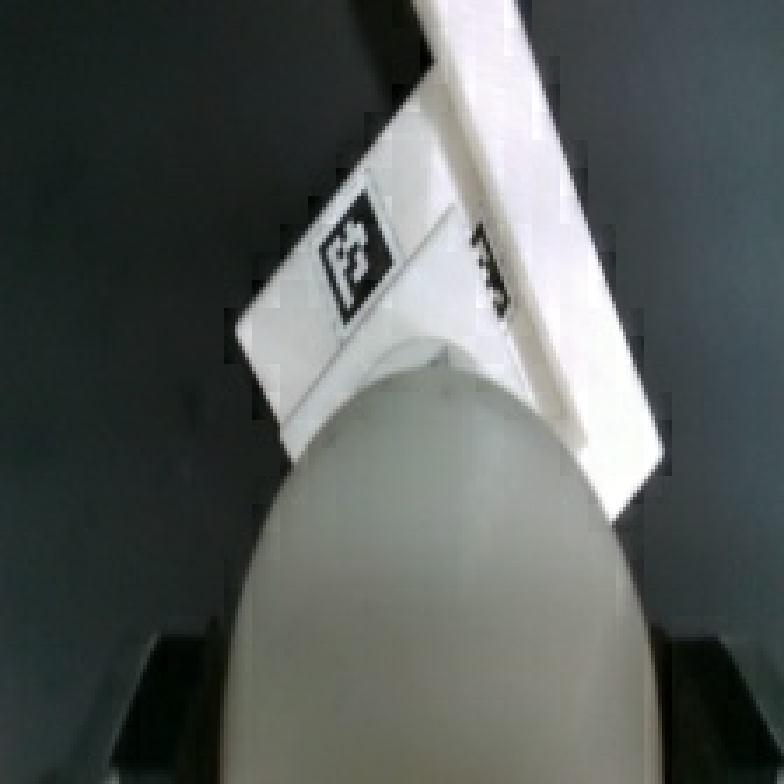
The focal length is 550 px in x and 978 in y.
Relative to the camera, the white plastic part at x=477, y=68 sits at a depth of 166 mm.
